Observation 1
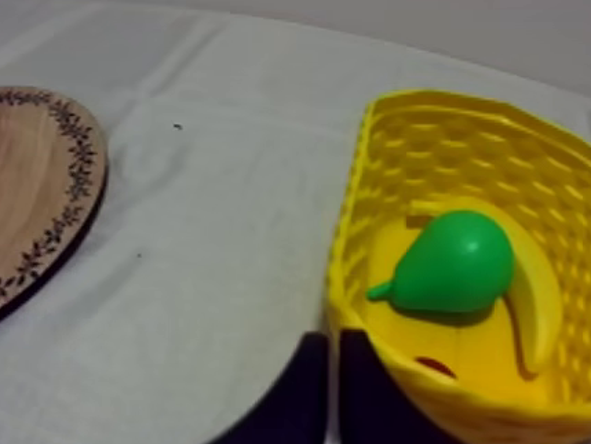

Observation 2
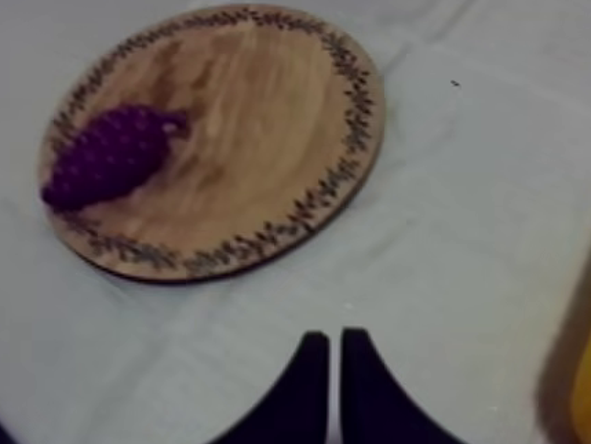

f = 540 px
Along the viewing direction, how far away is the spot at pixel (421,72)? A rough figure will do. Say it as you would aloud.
forty-six centimetres

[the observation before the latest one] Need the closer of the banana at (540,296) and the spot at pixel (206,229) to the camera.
the banana at (540,296)

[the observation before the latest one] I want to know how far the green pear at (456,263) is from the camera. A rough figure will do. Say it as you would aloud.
thirty-one centimetres

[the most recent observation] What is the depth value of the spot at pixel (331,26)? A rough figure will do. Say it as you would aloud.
forty-eight centimetres

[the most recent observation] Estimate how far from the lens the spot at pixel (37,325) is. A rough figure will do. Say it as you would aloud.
thirty-seven centimetres

